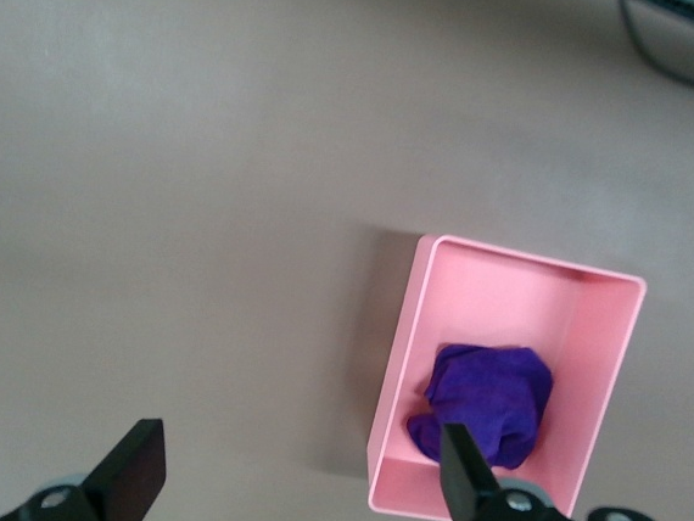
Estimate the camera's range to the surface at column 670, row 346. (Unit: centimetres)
63.8 centimeters.
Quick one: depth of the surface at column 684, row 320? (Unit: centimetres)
63.3 centimeters.
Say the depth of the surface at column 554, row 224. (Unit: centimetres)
59.7 centimeters.
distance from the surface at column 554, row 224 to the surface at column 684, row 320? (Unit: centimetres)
23.2 centimeters.
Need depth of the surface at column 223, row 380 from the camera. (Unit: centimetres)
59.6 centimeters.
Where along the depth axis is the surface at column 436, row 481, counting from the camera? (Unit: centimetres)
60.5 centimeters.
